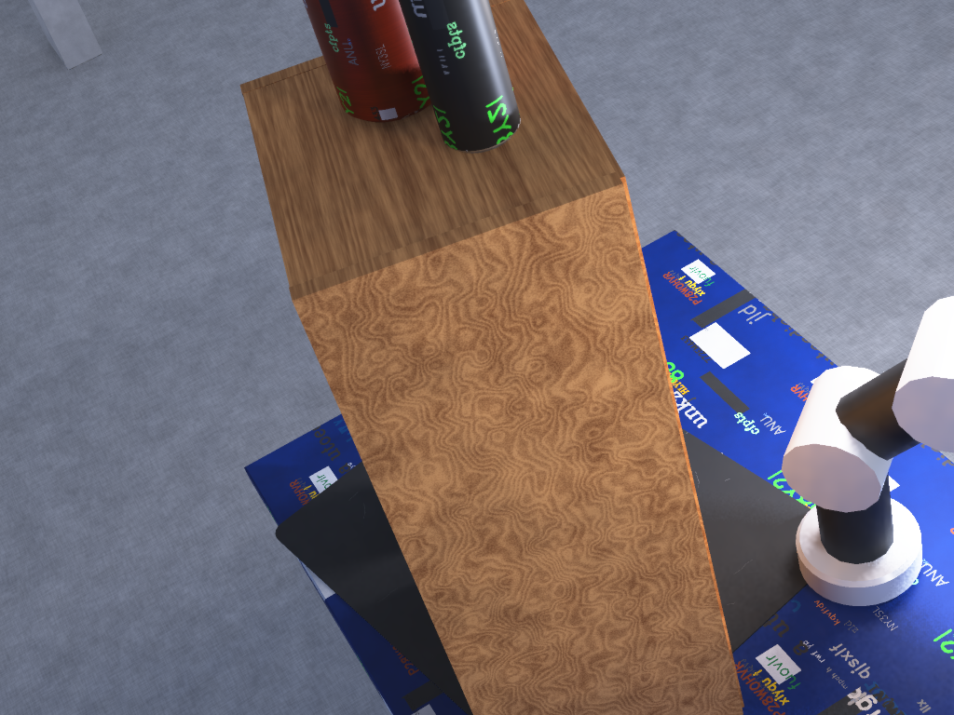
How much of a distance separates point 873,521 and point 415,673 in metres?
0.444

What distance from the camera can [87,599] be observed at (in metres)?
2.607

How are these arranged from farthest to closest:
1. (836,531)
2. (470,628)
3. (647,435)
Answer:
(836,531), (470,628), (647,435)

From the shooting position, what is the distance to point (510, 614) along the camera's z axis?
1.164 meters

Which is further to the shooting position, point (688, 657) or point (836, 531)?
point (836, 531)

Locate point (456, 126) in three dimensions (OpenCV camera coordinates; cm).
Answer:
(-1.3, -14.8, 97.9)

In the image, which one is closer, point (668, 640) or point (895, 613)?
point (668, 640)

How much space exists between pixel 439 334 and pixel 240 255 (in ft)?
7.544

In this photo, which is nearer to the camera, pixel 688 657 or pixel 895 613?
pixel 688 657

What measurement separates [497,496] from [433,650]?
16.40 inches

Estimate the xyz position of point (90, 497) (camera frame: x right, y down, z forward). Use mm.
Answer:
(-703, 255, 2789)

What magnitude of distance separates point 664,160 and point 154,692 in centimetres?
145.0

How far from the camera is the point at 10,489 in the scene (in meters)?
2.860

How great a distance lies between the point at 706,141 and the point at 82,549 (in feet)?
4.771

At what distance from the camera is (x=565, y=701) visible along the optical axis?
4.098ft

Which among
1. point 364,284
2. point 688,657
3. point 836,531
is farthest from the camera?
point 836,531

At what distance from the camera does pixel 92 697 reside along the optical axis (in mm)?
2447

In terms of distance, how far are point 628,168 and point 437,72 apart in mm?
2189

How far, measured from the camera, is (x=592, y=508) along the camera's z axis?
3.645 ft

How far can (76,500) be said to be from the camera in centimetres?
279.3

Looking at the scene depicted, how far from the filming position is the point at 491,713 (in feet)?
4.054

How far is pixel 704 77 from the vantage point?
3.269 metres

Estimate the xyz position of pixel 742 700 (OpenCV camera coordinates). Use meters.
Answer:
(0.229, 0.296, 1.319)
